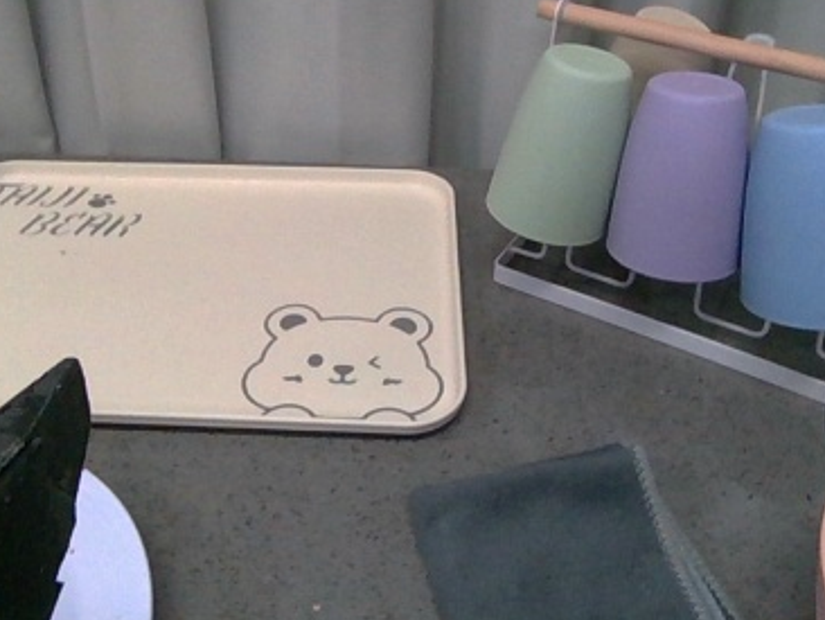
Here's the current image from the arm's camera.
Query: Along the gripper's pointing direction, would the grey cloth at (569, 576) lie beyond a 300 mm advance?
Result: No
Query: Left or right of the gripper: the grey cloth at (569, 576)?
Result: Right
